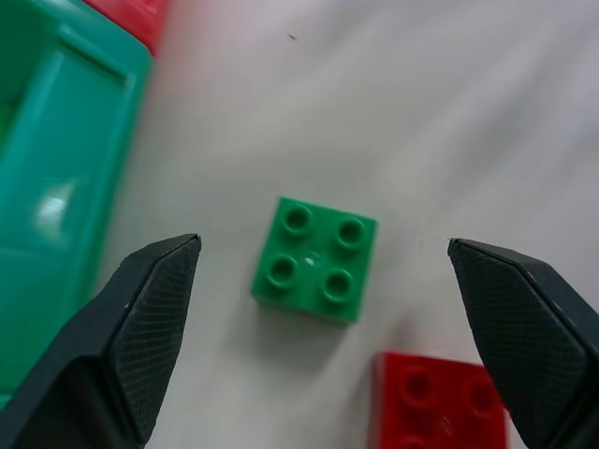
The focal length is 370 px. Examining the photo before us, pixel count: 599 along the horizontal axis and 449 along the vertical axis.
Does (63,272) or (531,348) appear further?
(63,272)

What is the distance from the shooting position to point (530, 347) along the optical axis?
0.226 feet

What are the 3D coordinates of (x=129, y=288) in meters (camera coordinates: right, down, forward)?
(-0.030, 0.011, 0.066)

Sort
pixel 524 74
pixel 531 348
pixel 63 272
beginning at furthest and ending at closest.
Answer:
1. pixel 524 74
2. pixel 63 272
3. pixel 531 348

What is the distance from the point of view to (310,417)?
0.109m

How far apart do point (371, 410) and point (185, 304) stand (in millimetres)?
63

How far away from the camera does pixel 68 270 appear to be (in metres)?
0.093

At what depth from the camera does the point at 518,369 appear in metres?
0.072

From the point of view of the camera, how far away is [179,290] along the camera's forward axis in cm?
8.4

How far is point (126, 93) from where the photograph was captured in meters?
0.116

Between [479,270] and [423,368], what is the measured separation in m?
0.034

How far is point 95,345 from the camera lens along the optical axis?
5.6 cm

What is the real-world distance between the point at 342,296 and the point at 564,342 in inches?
2.23

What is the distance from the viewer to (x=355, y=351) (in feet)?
0.373

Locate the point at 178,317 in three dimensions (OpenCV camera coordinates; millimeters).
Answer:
(-27, 21, 83)

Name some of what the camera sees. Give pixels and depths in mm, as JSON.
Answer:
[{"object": "green block", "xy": [314, 259], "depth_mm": 113}]

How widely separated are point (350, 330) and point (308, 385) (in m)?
0.021

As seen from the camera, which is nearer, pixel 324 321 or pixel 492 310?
pixel 492 310
